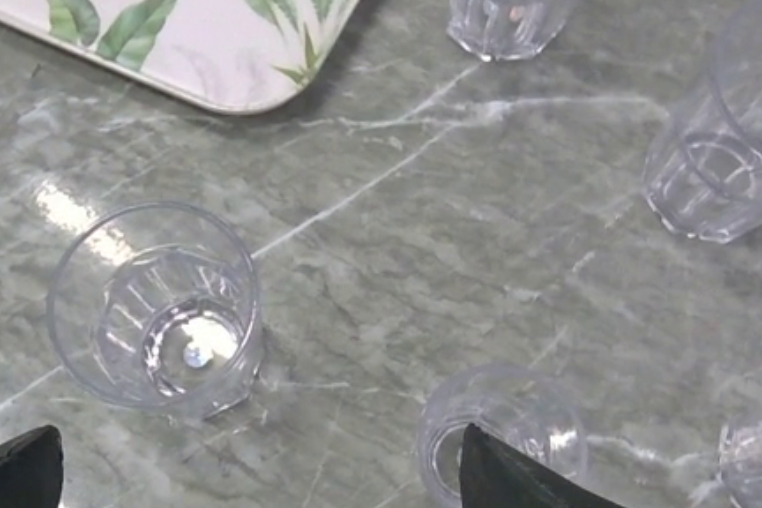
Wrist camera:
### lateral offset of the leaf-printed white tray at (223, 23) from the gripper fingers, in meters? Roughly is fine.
left: 0.03 m

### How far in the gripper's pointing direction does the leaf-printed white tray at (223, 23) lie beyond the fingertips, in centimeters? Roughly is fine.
31 cm

